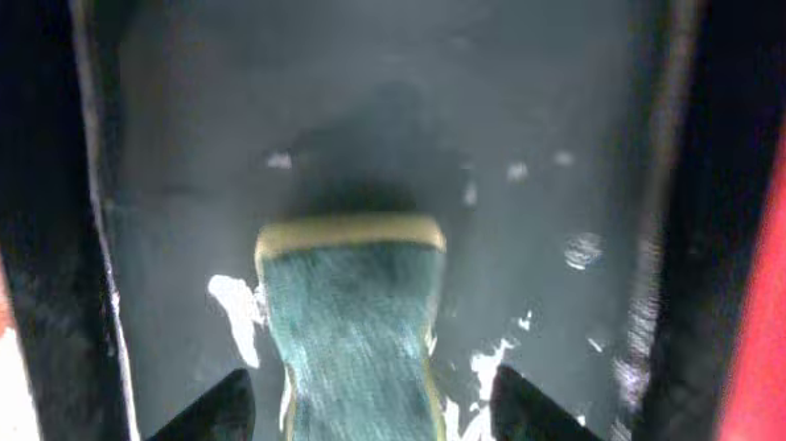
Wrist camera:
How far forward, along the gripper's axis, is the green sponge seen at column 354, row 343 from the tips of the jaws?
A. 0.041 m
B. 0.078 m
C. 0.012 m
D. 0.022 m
D. 0.022 m

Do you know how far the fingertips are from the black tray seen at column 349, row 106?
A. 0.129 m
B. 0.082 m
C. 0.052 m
B. 0.082 m

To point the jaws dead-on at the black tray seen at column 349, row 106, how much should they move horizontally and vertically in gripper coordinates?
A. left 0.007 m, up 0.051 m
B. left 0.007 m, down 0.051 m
A. left 0.007 m, up 0.051 m

